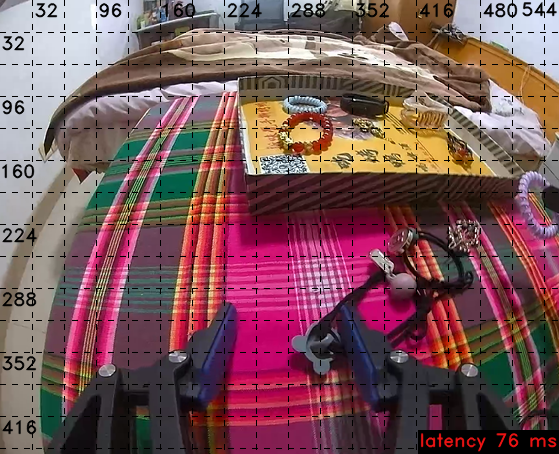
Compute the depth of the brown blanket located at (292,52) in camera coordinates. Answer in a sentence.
The camera depth at the brown blanket located at (292,52) is 76.9 centimeters.
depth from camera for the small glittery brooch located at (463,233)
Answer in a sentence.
From the viewpoint of this photo, the small glittery brooch located at (463,233) is 16.2 centimeters away.
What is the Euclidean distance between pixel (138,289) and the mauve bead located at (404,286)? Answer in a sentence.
Pixel (138,289) and the mauve bead located at (404,286) are 15.6 centimeters apart.
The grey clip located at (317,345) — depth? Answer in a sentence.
Seen from the camera, the grey clip located at (317,345) lies at a depth of 10.5 centimeters.
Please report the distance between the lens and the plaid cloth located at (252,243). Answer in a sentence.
The range from the camera to the plaid cloth located at (252,243) is 15.4 centimeters.
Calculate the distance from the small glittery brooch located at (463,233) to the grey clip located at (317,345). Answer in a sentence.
The distance from the small glittery brooch located at (463,233) to the grey clip located at (317,345) is 15.2 centimeters.
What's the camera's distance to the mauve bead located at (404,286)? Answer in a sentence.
Measured from the camera, the mauve bead located at (404,286) is 12.5 centimeters away.
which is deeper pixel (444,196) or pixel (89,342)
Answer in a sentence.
Of pixel (444,196) and pixel (89,342), the one with the larger depth is pixel (444,196).
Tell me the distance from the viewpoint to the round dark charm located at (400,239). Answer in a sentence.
The z-distance from the camera to the round dark charm located at (400,239) is 14.5 centimeters.
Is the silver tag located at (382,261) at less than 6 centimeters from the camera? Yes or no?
no
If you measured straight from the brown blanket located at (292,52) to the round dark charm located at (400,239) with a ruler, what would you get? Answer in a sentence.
In the real scene, the brown blanket located at (292,52) and the round dark charm located at (400,239) are separated by 91.0 centimeters, point to point.
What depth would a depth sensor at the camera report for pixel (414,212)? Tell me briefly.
The depth of pixel (414,212) is 17.8 centimeters.
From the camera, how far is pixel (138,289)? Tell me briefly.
The camera is separated from pixel (138,289) by 13.0 centimeters.
